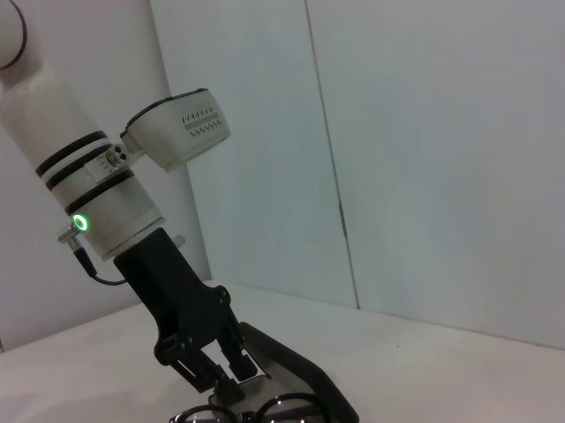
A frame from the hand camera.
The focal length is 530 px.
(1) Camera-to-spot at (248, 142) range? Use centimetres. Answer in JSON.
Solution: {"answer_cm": 87.0}
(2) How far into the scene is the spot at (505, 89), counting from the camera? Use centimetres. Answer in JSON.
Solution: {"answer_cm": 51.4}
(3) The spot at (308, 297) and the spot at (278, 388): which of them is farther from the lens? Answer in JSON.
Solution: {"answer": "spot at (308, 297)"}
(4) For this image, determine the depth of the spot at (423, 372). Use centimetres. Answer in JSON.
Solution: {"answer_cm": 55.3}
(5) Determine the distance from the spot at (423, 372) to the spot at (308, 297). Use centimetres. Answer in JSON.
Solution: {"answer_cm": 31.2}
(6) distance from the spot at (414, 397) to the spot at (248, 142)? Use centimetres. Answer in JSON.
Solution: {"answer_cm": 49.8}
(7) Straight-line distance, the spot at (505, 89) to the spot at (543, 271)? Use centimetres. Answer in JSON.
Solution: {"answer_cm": 18.2}
